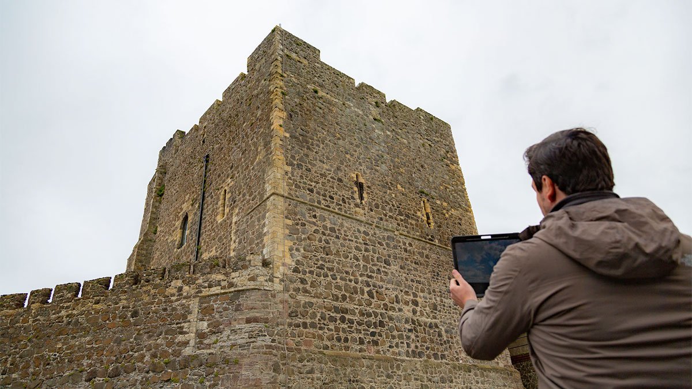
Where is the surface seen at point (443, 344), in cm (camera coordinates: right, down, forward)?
(242, 374, 1042)

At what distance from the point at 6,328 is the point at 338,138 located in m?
8.30

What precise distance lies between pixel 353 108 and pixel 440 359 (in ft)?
24.4

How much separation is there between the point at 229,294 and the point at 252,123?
5209mm

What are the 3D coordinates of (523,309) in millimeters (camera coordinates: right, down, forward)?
(636, 412, 1495)

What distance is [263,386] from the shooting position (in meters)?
6.92

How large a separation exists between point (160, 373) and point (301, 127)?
6303 mm

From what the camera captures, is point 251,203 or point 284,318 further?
point 251,203

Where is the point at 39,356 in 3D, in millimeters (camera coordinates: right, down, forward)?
(-5547, 2933, 7570)

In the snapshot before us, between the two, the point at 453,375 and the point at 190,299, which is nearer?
the point at 190,299

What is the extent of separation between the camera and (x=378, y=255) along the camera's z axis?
33.9ft

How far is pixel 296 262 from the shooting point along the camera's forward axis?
862cm

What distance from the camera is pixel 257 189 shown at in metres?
9.75

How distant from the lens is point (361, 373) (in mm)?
8359

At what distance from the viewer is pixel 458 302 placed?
2039 millimetres

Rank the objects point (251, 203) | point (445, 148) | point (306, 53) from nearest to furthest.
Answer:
point (251, 203) < point (306, 53) < point (445, 148)

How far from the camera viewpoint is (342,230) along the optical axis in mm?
9906

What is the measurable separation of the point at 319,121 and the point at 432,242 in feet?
15.6

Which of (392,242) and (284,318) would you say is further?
(392,242)

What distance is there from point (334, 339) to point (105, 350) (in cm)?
414

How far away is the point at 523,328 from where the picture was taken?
4.98 feet

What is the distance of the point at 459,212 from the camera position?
14.2 metres

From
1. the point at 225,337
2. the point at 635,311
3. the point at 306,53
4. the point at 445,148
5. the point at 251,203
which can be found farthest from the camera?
the point at 445,148
